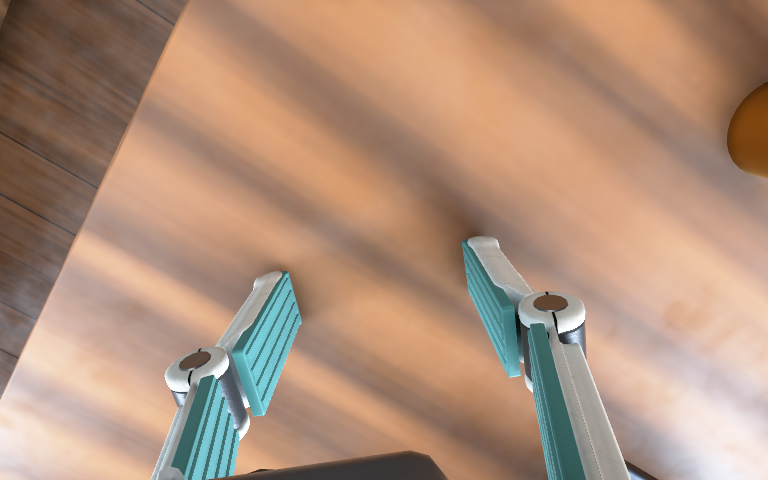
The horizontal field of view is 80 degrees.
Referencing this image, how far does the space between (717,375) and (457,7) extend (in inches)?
7.61

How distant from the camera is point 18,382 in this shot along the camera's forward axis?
20.5cm

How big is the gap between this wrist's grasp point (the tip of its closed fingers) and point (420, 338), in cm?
3.7

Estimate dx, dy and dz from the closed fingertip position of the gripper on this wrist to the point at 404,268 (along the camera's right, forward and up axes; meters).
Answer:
(0.010, 0.015, 0.011)

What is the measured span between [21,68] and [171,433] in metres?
1.115

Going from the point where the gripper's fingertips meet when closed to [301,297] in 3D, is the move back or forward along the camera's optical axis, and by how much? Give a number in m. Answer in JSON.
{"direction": "forward", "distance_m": 0.020}

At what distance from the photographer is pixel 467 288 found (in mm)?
189

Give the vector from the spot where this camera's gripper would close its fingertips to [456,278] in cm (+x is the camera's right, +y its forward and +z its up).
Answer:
(3.2, 1.7, 0.7)

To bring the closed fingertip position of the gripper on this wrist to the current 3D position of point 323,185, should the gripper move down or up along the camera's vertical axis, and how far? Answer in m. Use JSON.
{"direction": "up", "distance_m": 0.044}

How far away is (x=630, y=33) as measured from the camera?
15.7 cm

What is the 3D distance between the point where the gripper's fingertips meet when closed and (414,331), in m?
0.033

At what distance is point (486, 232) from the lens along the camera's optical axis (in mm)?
181

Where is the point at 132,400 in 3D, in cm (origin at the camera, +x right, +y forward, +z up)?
(-11.5, 20.8, -7.4)

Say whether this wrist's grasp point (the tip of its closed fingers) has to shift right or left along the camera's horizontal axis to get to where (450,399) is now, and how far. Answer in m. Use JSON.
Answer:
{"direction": "right", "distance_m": 0.032}

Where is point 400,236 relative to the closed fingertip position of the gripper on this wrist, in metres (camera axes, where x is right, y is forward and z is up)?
(0.009, 0.010, 0.024)

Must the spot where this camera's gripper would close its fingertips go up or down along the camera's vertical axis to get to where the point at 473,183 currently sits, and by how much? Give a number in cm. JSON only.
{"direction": "up", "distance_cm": 4.5}

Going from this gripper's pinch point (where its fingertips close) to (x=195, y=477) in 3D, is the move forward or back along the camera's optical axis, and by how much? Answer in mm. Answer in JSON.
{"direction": "back", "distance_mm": 78}

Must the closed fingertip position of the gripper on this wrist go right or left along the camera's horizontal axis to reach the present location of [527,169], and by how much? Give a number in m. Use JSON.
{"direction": "right", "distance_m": 0.056}

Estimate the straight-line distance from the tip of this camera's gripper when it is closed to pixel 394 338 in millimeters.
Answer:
33

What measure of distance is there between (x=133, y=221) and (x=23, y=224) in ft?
3.605
